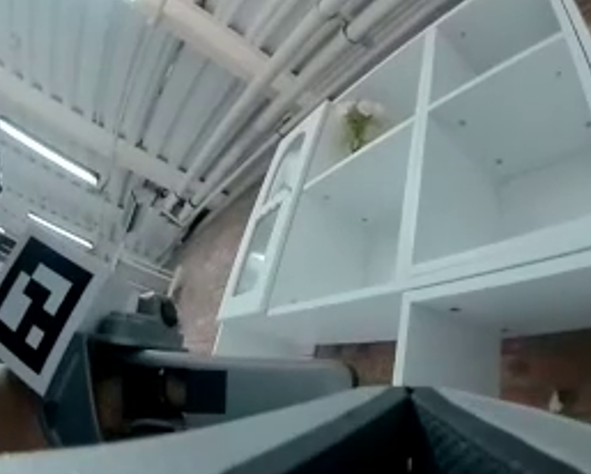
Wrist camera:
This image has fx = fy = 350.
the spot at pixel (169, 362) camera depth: 7.1 inches
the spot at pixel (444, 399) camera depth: 3.8 inches
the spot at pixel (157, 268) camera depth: 155.0 inches
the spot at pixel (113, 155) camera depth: 141.0 inches
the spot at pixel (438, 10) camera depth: 47.3 inches
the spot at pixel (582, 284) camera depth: 10.1 inches
